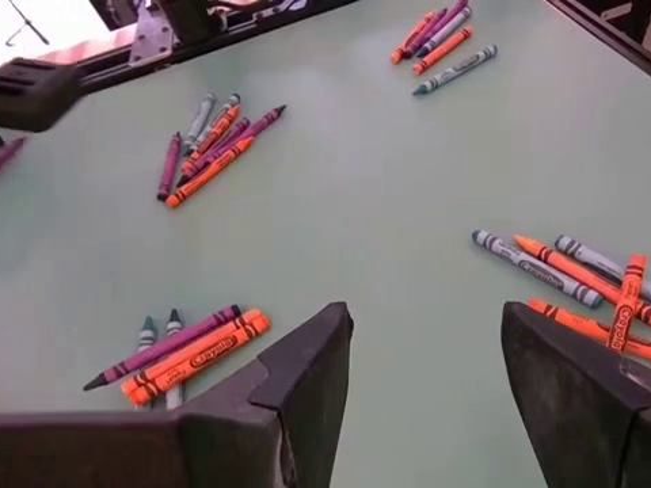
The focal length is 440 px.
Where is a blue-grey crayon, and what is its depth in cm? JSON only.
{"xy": [484, 239], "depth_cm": 27.8}
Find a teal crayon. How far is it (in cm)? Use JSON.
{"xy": [472, 61], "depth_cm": 40.7}
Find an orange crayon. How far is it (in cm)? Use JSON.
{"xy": [554, 258], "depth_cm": 26.0}
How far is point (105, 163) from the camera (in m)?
0.427
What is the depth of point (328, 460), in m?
0.086
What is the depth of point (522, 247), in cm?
27.2
